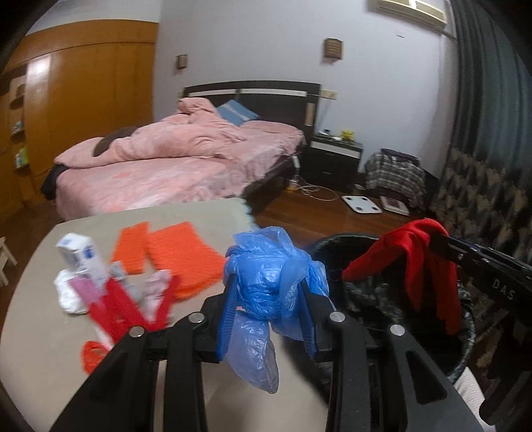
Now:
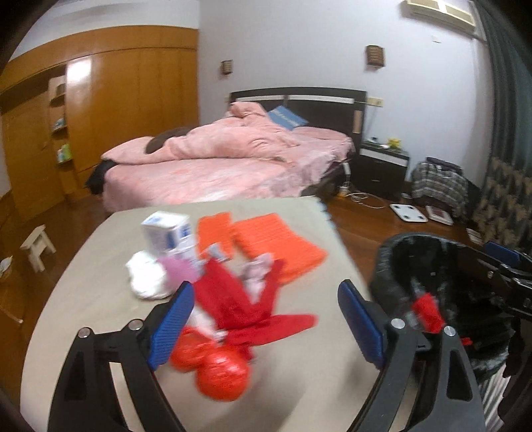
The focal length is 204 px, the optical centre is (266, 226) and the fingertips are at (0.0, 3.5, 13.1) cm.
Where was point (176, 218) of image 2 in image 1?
[81, 240]
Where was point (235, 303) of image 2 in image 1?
[128, 322]
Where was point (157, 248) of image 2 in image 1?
[71, 268]
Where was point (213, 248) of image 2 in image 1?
[114, 267]
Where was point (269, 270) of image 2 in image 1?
[166, 287]
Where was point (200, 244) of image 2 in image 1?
[117, 258]
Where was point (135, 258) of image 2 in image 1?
[60, 276]
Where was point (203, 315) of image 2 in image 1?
[102, 333]
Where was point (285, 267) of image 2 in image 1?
[183, 282]
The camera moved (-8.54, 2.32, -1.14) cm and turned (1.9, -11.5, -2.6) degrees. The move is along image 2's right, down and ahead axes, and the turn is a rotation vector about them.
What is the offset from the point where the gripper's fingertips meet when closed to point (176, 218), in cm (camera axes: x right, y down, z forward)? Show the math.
Match in image 1: (81, 240)
Lens distortion: too large to triangulate
Estimated depth ≈ 23.0 cm
Right of the camera ≈ -10.8 cm
Down from the camera ≈ -0.9 cm
Offset = (right, down, depth) − fingertips = (-10.8, -0.9, 23.0) − (0.0, 3.5, 13.1) = (-10.8, -4.4, 9.9) cm
Between the fingers? no
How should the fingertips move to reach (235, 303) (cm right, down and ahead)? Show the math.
Match in image 1: (128, 322)
Lens distortion: too large to triangulate
Estimated depth ≈ 19.9 cm
Right of the camera ≈ -3.1 cm
Down from the camera ≈ 8.0 cm
Offset = (right, down, depth) − fingertips = (-3.1, 8.0, 19.9) − (0.0, 3.5, 13.1) = (-3.1, 4.5, 6.8) cm
Between the fingers? no
